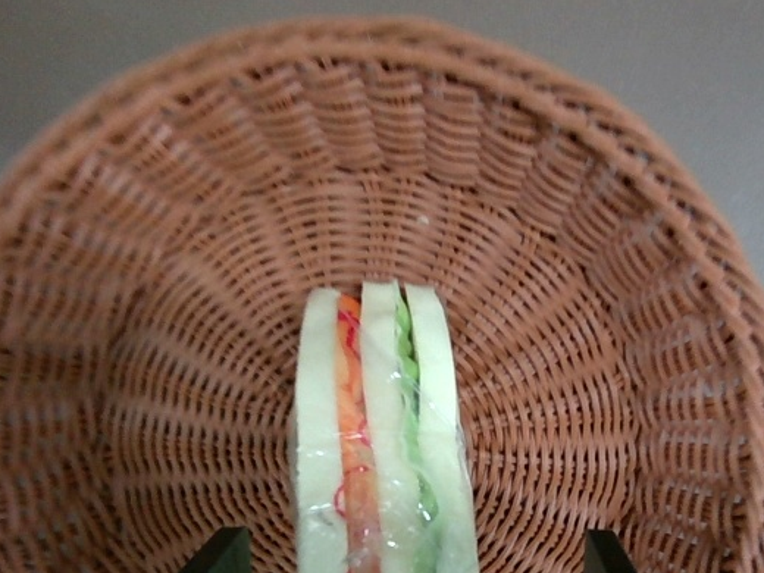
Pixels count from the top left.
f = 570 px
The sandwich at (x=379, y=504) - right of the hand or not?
No.

